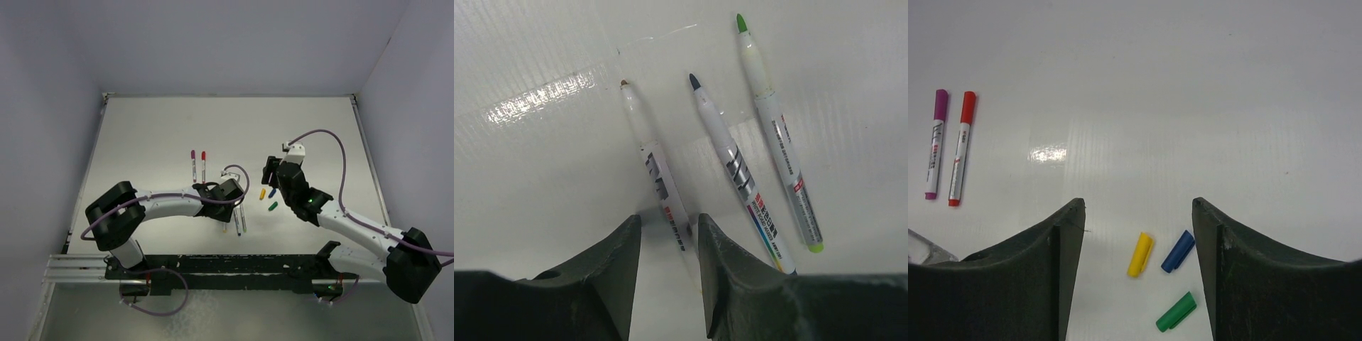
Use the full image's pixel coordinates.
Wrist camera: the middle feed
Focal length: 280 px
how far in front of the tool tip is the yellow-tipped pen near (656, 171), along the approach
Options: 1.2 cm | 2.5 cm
1.2 cm
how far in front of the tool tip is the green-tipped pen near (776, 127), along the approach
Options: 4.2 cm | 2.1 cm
2.1 cm
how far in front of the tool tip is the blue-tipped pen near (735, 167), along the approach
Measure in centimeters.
1.2 cm
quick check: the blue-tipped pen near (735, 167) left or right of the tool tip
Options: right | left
right
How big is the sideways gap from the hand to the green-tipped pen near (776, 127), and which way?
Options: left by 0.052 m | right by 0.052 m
right by 0.052 m
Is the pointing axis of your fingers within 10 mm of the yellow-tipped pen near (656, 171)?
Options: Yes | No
No
